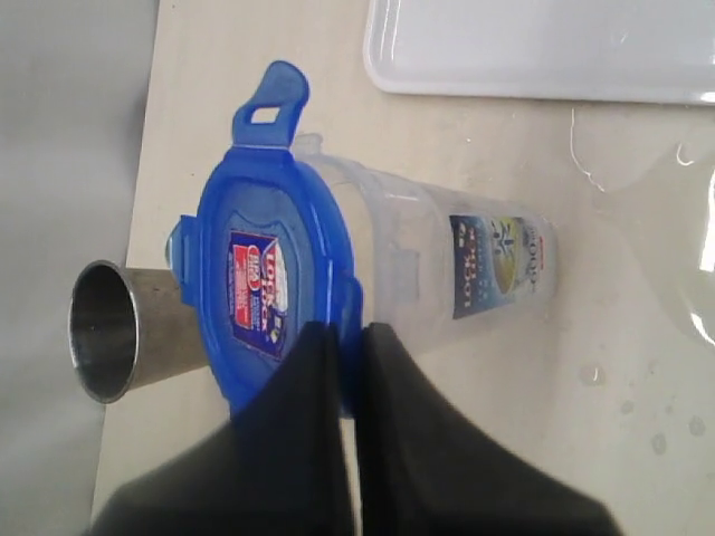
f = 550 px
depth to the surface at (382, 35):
14.1 inches
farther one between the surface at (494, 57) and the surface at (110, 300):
The surface at (110, 300)
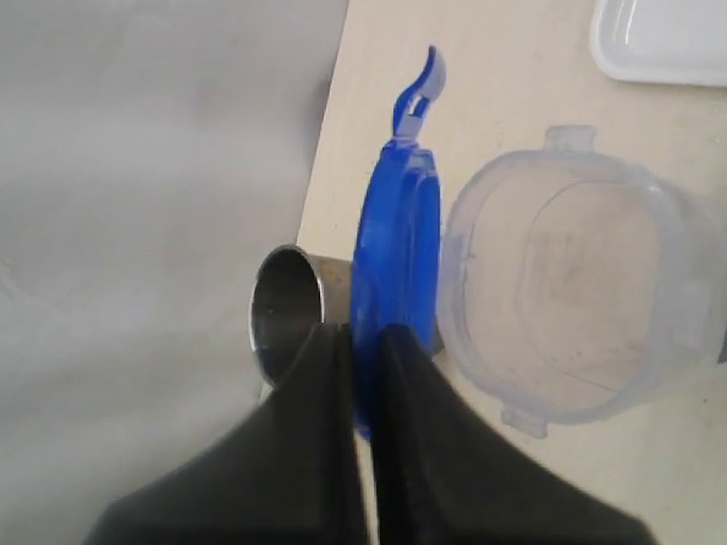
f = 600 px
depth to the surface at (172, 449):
23.8 inches
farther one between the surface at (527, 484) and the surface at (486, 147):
The surface at (486, 147)
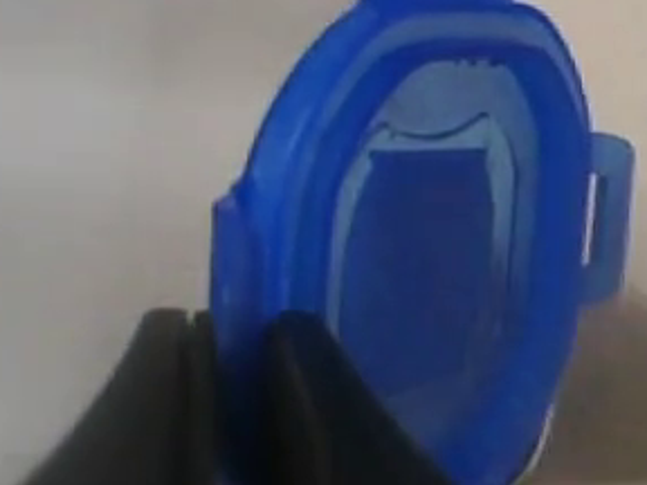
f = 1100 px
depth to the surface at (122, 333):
19.7 inches
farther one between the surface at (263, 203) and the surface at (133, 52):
The surface at (133, 52)
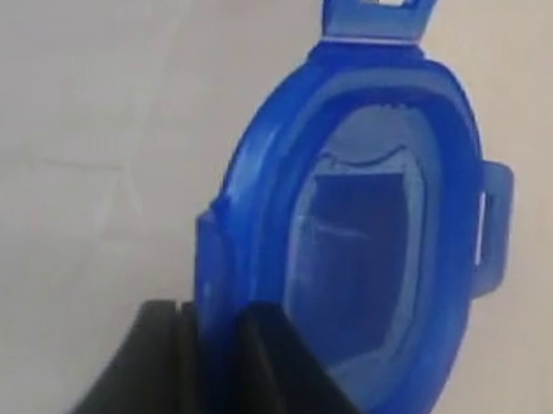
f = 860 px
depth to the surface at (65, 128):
20.9 inches
